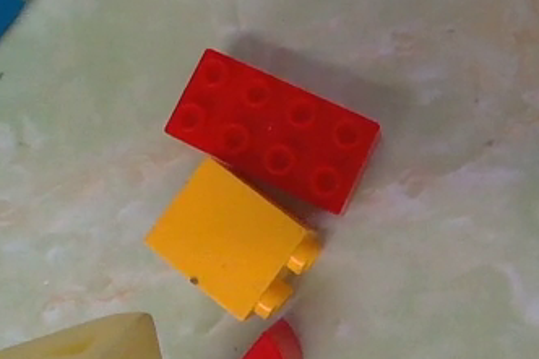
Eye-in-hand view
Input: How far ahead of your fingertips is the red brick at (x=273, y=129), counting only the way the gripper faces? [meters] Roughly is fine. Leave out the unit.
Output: 0.11
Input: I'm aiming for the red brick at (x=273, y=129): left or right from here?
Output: left
